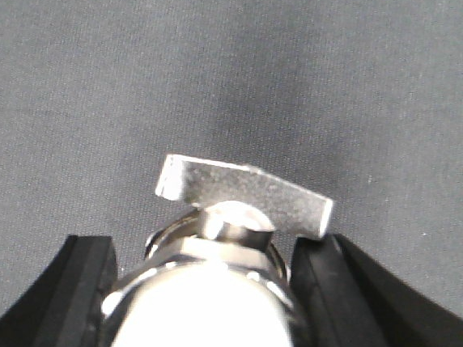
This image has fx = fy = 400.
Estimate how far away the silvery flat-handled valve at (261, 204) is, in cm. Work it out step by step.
True span ≈ 4.5 cm
Opposite edges: (162, 169), (325, 228)
Apparent span = √((325 − 162)² + (228 − 169)²) = 173 px
Distance from the camera = focal length × true span / apparent span = 400 × 4.5 / 173 = 10.4 cm
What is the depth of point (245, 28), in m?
0.297
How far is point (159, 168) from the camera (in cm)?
28.7
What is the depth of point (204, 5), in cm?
30.1
